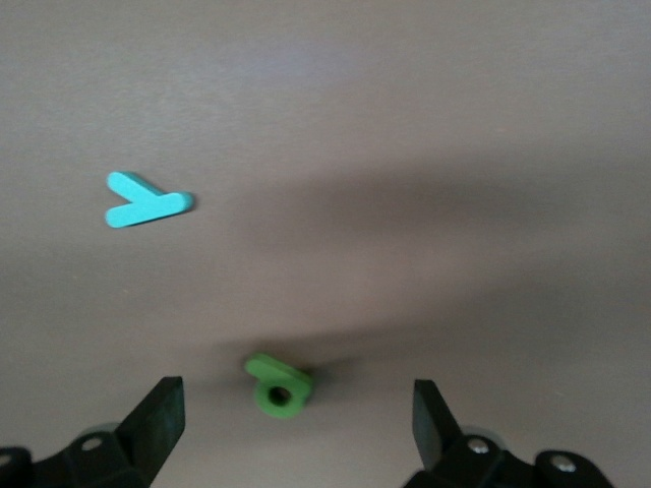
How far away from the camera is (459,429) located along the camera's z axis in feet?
0.380

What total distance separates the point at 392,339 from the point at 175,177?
0.122m

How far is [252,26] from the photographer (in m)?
0.155

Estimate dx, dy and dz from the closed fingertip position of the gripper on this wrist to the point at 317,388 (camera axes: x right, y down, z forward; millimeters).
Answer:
(6, 10, 27)

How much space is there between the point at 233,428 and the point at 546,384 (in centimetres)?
15.6

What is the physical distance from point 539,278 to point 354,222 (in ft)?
0.289

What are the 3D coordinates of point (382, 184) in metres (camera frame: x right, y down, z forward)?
(0.023, -0.026, 0.168)

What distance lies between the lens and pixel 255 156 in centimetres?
16.7

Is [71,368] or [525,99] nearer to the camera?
[525,99]

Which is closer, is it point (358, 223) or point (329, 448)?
point (358, 223)

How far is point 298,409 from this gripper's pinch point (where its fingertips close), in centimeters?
2.9

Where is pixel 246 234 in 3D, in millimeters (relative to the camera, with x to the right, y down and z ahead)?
(-36, -5, 174)

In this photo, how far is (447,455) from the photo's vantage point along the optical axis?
0.333ft

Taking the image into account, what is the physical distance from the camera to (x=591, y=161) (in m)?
0.165

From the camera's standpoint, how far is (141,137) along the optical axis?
165 millimetres

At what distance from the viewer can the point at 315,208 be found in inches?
6.74

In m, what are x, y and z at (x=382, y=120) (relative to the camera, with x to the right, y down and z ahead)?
(0.023, -0.052, 0.163)

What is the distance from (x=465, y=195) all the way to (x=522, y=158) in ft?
0.092

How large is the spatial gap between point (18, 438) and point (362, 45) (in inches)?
9.93

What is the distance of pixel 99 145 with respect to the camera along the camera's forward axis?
0.166 metres

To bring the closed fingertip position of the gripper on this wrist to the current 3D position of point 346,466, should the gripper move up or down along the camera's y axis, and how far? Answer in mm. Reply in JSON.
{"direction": "down", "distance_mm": 54}

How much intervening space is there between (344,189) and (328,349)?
0.247ft

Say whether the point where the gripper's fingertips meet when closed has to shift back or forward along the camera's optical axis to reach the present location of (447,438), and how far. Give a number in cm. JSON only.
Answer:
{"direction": "back", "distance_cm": 5.1}

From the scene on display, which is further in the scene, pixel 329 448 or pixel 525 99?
pixel 329 448

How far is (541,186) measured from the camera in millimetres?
168
